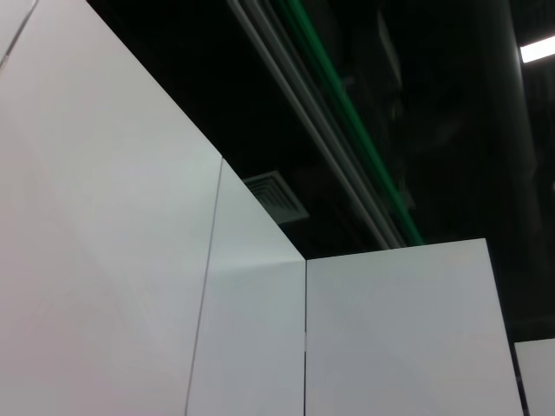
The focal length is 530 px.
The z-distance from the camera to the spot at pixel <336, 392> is 3.5 feet.
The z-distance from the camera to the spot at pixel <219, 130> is 9.6 feet.
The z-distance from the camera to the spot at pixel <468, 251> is 3.7 feet.
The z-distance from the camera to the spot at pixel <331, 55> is 9.0 feet.
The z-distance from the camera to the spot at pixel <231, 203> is 3.2 feet.
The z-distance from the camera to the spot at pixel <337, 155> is 10.1 feet.
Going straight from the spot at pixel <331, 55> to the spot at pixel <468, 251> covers 6.0 feet.
